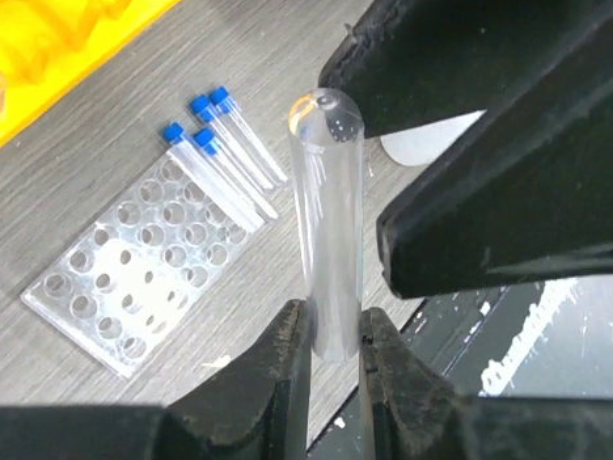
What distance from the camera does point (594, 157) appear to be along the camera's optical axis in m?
0.060

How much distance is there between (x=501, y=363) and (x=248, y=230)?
11.16 inches

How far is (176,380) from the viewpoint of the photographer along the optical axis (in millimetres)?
387

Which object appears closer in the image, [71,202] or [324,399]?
[324,399]

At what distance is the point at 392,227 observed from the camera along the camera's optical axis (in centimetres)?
7.1

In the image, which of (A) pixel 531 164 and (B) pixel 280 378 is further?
(B) pixel 280 378

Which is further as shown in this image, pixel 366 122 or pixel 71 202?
pixel 71 202

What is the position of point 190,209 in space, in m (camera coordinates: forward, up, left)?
(0.389, 0.014, 0.078)

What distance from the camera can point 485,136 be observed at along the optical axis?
6.5cm

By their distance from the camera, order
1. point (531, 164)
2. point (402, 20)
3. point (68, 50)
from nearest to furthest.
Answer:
point (531, 164), point (402, 20), point (68, 50)

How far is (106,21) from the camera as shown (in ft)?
1.183

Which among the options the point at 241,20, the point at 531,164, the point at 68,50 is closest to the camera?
the point at 531,164

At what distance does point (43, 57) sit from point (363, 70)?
30.7 centimetres

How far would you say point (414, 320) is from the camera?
481 mm

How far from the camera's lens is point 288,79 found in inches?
17.05

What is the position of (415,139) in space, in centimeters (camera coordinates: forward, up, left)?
(47.1, 7.5, -9.2)

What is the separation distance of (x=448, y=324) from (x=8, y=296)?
1.126ft

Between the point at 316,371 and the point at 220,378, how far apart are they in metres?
0.018

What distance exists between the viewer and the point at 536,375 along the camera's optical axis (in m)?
0.546

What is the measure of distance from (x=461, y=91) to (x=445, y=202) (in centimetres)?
4.2

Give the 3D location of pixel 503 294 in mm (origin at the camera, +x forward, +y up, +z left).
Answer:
(529, -61, -189)

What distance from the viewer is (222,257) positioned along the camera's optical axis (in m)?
0.399

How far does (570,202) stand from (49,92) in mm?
343
